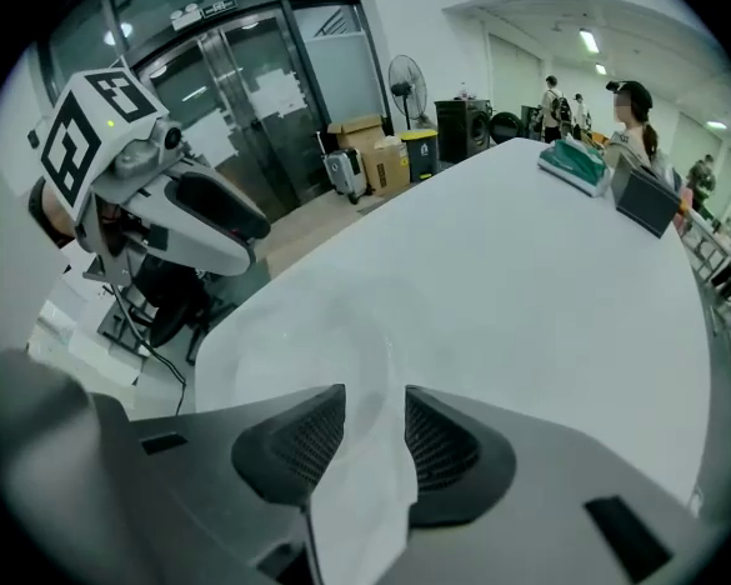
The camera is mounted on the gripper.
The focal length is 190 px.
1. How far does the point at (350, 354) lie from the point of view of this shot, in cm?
approximately 16.5 centimeters
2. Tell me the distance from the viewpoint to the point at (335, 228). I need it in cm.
approximately 167.5 centimeters
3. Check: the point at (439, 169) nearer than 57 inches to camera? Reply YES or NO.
NO
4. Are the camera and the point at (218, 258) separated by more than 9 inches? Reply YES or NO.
NO
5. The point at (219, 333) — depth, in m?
approximately 0.228 meters
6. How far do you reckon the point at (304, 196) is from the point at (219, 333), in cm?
approximately 233.4 centimeters
